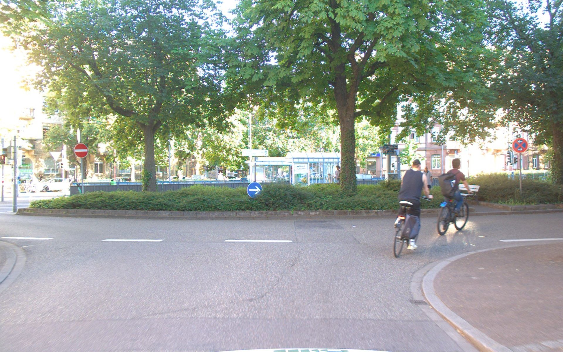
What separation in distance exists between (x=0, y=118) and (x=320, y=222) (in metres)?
45.6

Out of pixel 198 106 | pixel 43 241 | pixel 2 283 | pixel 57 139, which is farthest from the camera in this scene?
pixel 57 139

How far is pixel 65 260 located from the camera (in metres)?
8.97

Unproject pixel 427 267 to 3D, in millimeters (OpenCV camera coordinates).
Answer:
(2308, 1471, 7754)

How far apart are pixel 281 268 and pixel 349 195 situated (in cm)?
1200

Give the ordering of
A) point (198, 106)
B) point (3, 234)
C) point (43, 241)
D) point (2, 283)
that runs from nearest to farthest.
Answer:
point (2, 283) < point (43, 241) < point (3, 234) < point (198, 106)

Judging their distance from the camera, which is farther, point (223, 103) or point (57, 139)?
point (57, 139)

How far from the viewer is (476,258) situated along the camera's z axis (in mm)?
8196

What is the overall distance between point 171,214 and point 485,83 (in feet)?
48.1

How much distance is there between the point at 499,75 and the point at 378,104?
17.7ft

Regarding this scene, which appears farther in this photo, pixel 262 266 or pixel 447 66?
pixel 447 66

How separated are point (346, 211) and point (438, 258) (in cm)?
847

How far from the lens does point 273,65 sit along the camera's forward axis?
18241 mm

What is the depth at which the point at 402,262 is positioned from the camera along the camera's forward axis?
7.99 m

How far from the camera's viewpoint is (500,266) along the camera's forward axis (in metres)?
7.40

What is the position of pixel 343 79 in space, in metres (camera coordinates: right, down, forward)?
(2.42, -3.75, 19.86)

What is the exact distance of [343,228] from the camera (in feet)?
42.1

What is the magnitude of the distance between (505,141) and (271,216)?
210 ft

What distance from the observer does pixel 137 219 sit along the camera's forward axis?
58.5 ft

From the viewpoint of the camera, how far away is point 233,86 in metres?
21.4

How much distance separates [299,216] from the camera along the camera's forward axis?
55.2 feet

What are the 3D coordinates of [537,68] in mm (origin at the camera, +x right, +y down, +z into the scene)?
(12522, -4973, 23640)

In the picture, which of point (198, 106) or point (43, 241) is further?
point (198, 106)
